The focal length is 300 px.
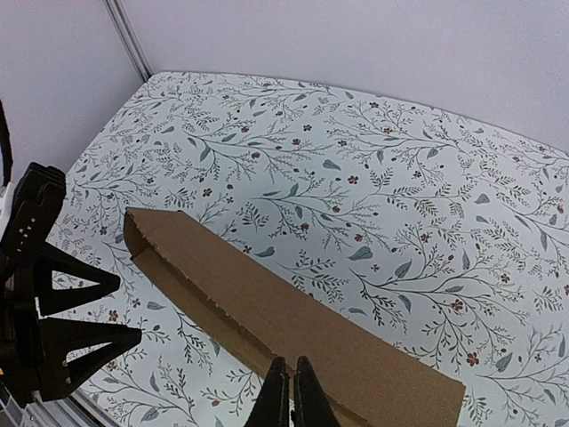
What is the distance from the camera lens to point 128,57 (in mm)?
696

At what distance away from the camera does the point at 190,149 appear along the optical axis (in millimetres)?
551

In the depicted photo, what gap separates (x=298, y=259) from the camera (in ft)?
1.34

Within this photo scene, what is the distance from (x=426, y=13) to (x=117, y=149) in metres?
0.66

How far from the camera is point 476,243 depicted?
1.250 ft

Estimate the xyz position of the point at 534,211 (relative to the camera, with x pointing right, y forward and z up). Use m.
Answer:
(0.417, 0.390, 0.001)

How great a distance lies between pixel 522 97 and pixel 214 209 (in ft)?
1.95

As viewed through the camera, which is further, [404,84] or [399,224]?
[404,84]

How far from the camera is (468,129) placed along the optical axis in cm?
49.7

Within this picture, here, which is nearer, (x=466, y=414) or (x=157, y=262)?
(x=157, y=262)

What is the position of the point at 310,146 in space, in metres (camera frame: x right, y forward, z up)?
(0.043, 0.513, 0.113)

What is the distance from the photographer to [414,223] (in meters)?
0.41

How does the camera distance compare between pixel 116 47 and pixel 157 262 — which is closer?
pixel 157 262

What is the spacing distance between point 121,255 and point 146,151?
23.0 cm

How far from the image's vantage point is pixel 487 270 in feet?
1.17

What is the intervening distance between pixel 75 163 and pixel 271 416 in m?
0.74

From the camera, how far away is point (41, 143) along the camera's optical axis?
0.53 m

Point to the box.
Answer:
(293,311)
